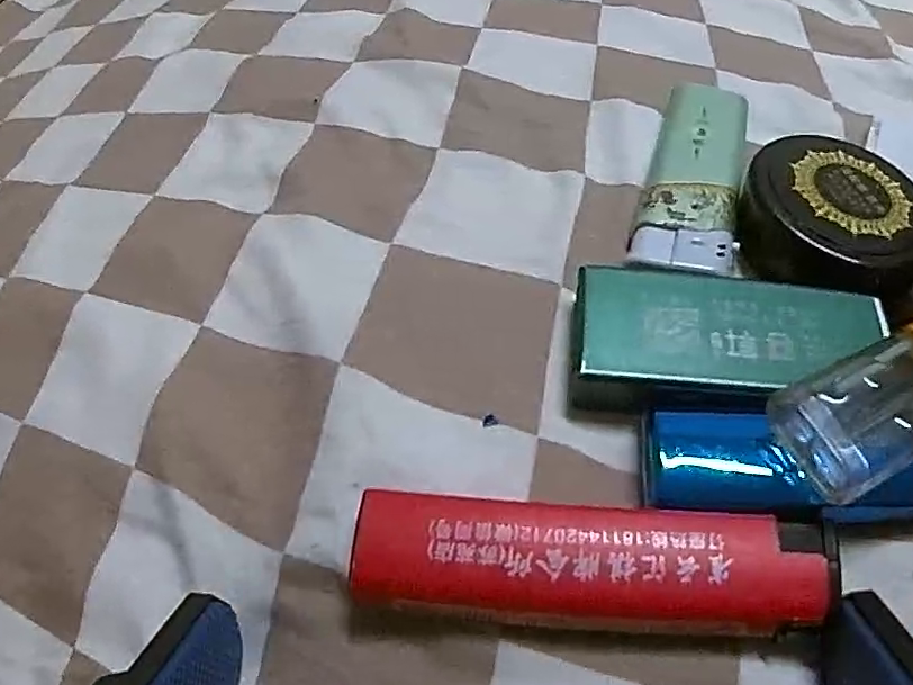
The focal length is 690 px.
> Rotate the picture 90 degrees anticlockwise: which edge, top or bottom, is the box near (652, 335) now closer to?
Top
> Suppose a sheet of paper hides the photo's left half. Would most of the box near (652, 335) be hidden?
No
